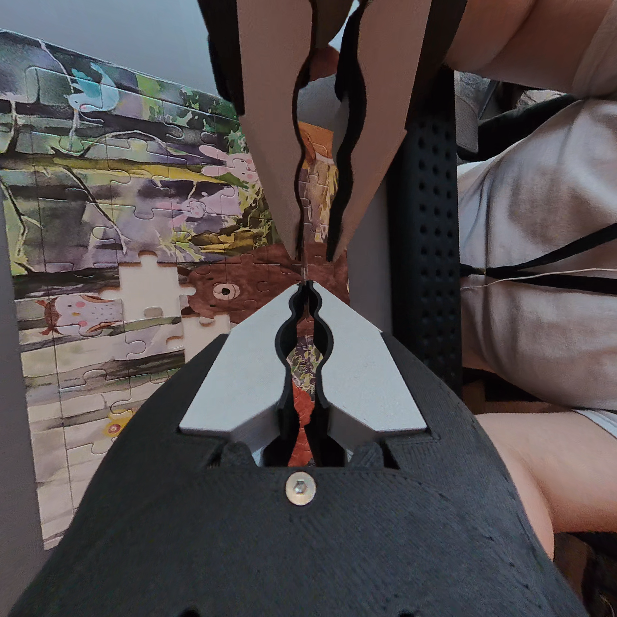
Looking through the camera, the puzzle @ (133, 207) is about 15.7 centimeters away.
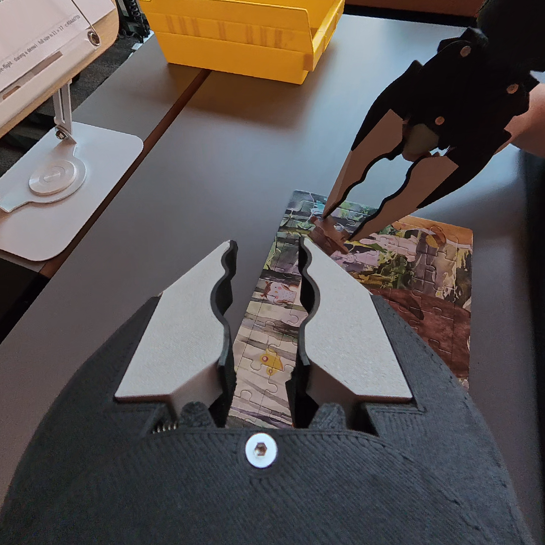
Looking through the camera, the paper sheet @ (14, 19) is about 21.9 centimeters away.
